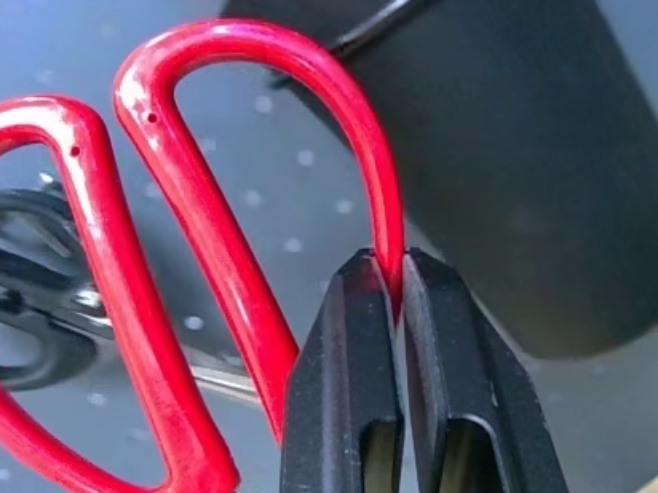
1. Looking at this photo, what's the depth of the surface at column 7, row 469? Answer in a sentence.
It's 0.236 metres away.
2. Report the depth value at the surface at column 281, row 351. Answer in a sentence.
That's 0.110 metres.
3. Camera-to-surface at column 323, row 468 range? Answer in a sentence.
I'd say 0.074 metres.
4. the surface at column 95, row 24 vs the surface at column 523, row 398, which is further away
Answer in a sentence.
The more distant is the surface at column 95, row 24.
